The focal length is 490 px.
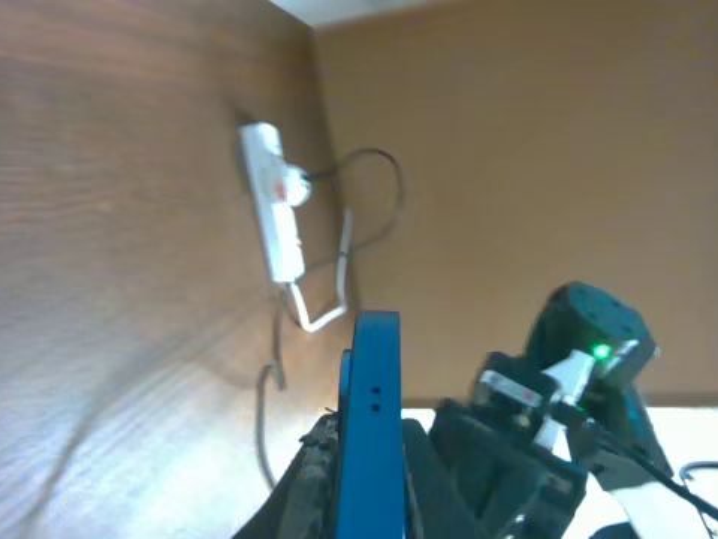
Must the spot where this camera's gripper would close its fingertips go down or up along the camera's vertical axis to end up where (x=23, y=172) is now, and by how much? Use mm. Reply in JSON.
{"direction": "up", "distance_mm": 95}

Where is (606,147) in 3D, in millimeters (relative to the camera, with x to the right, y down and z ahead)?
(453, -223, 865)

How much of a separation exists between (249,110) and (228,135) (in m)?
0.080

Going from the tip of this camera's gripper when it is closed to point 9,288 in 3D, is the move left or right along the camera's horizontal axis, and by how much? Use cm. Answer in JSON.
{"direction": "left", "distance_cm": 21.3}

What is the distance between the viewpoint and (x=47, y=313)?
321 mm

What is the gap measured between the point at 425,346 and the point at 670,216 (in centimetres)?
53.9

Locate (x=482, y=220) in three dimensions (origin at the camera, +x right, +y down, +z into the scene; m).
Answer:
(0.246, -0.096, 0.956)

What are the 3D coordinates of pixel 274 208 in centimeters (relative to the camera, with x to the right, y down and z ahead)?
(-10.8, -7.8, 63.4)

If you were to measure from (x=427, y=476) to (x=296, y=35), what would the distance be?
3.003 ft

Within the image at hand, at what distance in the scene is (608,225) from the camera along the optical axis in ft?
2.941

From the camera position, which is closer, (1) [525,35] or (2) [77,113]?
(2) [77,113]

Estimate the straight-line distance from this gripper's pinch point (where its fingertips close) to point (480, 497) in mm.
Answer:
211

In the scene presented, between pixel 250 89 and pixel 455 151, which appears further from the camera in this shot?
pixel 455 151

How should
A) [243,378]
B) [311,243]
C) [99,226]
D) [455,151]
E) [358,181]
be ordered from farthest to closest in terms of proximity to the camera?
[358,181], [455,151], [311,243], [243,378], [99,226]

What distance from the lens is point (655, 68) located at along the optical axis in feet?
2.685

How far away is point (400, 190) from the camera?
985 mm

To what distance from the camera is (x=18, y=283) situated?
0.999 ft

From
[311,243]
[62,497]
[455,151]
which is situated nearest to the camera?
[62,497]

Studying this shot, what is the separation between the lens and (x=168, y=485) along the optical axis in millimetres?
412

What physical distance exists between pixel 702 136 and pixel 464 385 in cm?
65.6

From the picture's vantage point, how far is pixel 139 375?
39.6 centimetres

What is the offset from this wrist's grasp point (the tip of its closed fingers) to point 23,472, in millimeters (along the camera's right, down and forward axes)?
(-202, 86, 198)

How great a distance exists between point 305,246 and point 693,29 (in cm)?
74.9

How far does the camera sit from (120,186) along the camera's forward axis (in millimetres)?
399

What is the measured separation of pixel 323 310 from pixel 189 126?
40.9 cm

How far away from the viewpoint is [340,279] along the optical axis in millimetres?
946
